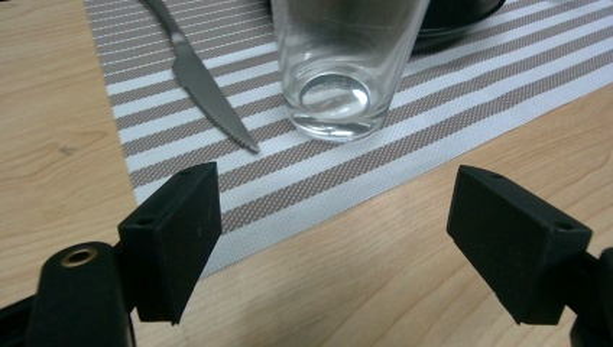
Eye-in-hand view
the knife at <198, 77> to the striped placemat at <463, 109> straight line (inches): 6.9
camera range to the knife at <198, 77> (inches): 8.2
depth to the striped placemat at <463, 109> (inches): 7.9
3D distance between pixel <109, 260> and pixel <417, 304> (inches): 4.6
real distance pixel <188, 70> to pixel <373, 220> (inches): 6.2
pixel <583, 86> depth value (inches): 8.7
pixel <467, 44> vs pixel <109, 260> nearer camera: pixel <109, 260>
